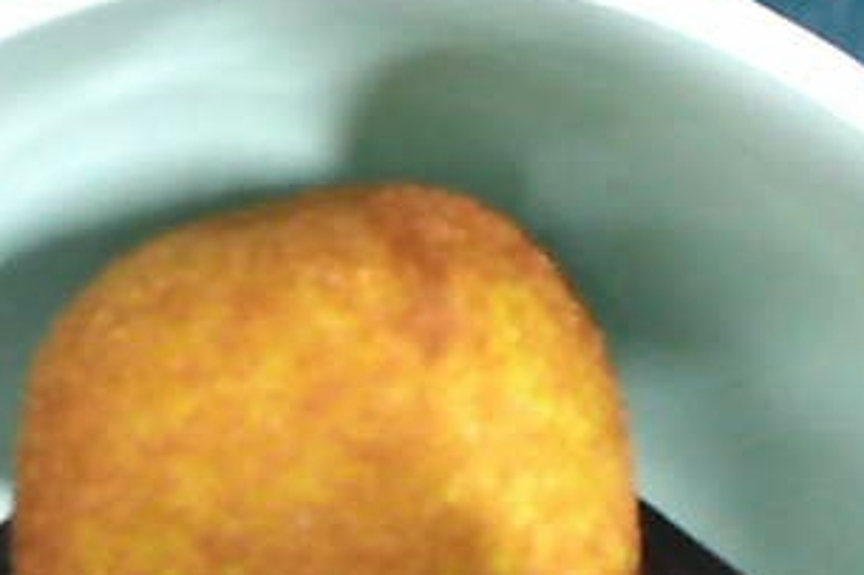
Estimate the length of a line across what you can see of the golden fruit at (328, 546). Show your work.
Real size ≈ 4.8 cm
Edge pixels: (12, 546), (638, 546)
Size in the image = 638 - 12 = 626 px
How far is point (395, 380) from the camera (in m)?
0.09
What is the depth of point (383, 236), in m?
0.10
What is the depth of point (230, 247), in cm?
9.8
